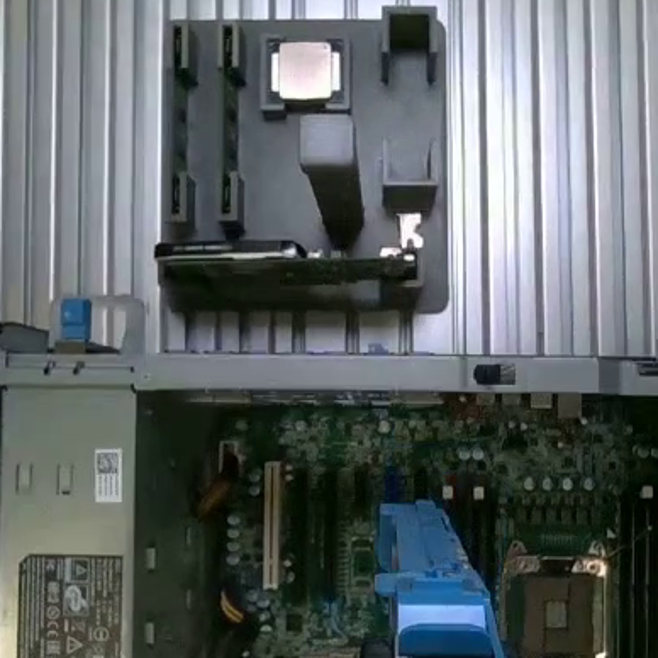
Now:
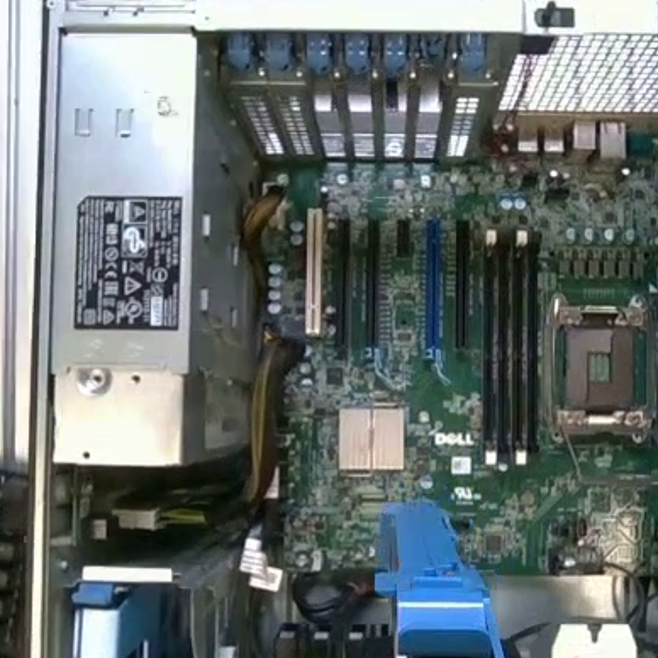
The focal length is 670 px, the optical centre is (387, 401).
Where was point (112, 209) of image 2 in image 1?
[53, 567]
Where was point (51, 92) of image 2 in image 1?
out of view
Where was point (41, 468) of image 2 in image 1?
out of view
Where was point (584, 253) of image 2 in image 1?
[542, 499]
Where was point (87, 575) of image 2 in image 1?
out of view
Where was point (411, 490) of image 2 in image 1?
out of view
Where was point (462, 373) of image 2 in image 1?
hidden
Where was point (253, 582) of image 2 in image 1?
out of view
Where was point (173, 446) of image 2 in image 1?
out of view
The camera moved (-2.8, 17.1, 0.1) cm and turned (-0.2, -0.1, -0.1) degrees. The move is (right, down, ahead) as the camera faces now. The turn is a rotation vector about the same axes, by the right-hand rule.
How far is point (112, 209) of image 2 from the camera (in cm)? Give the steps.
In image 1: (53, 567)
Lens distortion: small
With the camera's turn undone = (53, 567) rotated by (0.2, 0.1, 0.1) degrees = (54, 564)
Parallax in y = 564 − 209 = 355 px
Pixels from centre = 564 − 401 = 163 px
Depth = (focal length × move down − pixels from centre × move ahead) / parallax = (670 × 17.1 − 163 × 0.1) / 355 = (11457 − 16.3) / 355 = 11440.7 / 355 = 32.2 cm
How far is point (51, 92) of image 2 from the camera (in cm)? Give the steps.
In image 1: out of view, so can't triangulate
Estimated depth ≈ 31.9 cm
